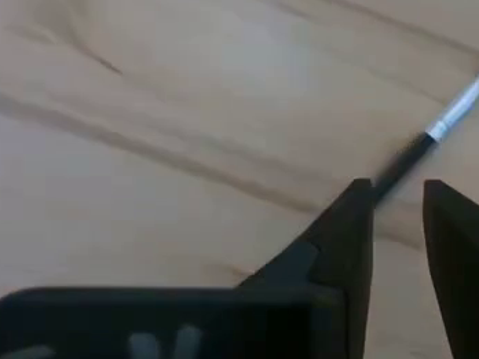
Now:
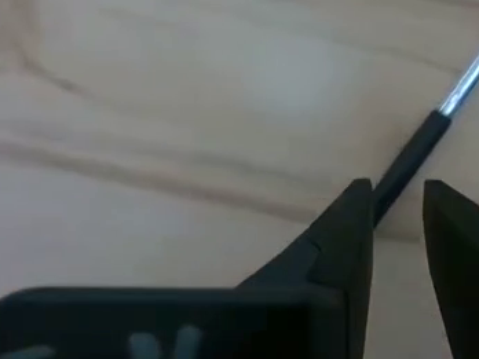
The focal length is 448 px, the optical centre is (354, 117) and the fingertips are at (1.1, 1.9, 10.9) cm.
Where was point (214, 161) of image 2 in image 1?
[224, 147]
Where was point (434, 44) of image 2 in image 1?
[429, 77]
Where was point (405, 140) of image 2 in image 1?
[395, 154]
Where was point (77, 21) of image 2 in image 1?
[122, 8]
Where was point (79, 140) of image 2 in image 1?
[108, 113]
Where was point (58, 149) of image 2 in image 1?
[88, 118]
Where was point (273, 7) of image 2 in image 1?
[296, 23]
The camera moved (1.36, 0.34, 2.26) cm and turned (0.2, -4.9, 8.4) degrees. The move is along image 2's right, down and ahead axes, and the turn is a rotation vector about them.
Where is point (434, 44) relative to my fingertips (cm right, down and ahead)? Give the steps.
Same point in image 1: (429, 77)
Lens distortion: small
With the camera's turn undone = (429, 77) rotated by (-0.2, 4.9, -8.4) degrees = (462, 64)
Shift in x = 462 - 434 = 28 px
Pixels from centre = 462 - 354 = 108 px
Depth = (focal length * move right - pixels from centre * move ahead) / shift = (448 * 1.36 - 108 * 2.26) / 28 = (609.28 - 244.08) / 28 = 365.2 / 28 = 13.0 cm
Right of the camera = (x - centre x) * depth / focal length = (434 - 354) * 13.0 / 448 = 2.3 cm
Down from the camera = (y - centre y) * depth / focal length = (44 - 117) * 13.0 / 448 = -2.1 cm
Offset = (right, down, depth) - fingertips = (2.3, -2.1, 13.0) - (1.1, 1.9, 10.9) = (1.2, -4.0, 2.1) cm
Is that point where the fingertips would close? no
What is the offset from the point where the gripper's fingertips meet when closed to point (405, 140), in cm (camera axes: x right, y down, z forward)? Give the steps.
Same point in image 1: (395, 154)
Lens distortion: small
With the camera's turn undone = (395, 154) rotated by (-0.2, 4.9, -8.4) degrees = (439, 147)
Shift in x = 439 - 405 = 34 px
Pixels from centre = 439 - 354 = 85 px
Depth = (focal length * move right - pixels from centre * move ahead) / shift = (448 * 1.36 - 85 * 2.26) / 34 = (609.28 - 192.1) / 34 = 417.18 / 34 = 12.3 cm
Right of the camera = (x - centre x) * depth / focal length = (405 - 354) * 12.3 / 448 = 1.4 cm
Down from the camera = (y - centre y) * depth / focal length = (140 - 117) * 12.3 / 448 = 0.6 cm
Offset = (right, down, depth) - fingertips = (1.4, 0.6, 12.3) - (1.1, 1.9, 10.9) = (0.3, -1.3, 1.4) cm
Is that point where the fingertips would close? no
